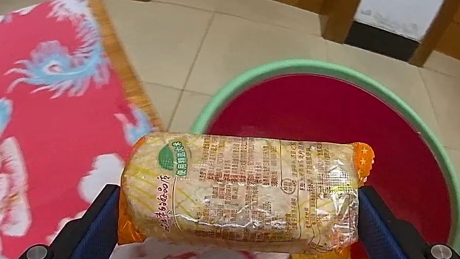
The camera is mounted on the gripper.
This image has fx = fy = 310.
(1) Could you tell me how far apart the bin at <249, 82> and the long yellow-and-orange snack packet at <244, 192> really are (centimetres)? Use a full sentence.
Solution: The actual distance between the bin at <249, 82> and the long yellow-and-orange snack packet at <244, 192> is close to 18.4 centimetres.
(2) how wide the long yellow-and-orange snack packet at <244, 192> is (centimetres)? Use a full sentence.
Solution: A gripper closing on the long yellow-and-orange snack packet at <244, 192> needs an opening of about 4.1 centimetres.
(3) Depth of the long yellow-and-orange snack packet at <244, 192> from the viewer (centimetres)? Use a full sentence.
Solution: From the viewpoint of this photo, the long yellow-and-orange snack packet at <244, 192> is 10.3 centimetres away.
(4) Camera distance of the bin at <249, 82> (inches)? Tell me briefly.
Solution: The bin at <249, 82> is at a depth of 11.0 inches.
